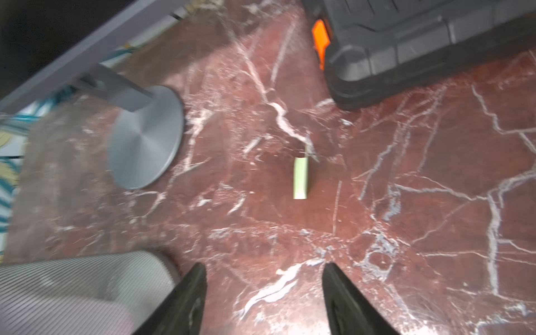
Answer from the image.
Lateral offset, tool tip to the folded green note (centimeters)?
That's 4.3 cm right.
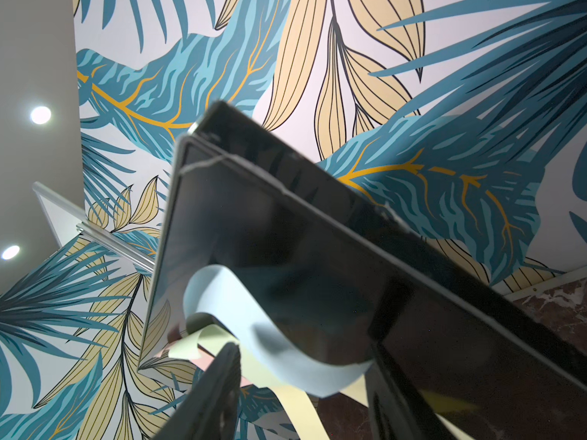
Lateral offset, tool tip to the blue sticky note seen at [227, 296] (centimeters)?
That's 3.0 cm left.
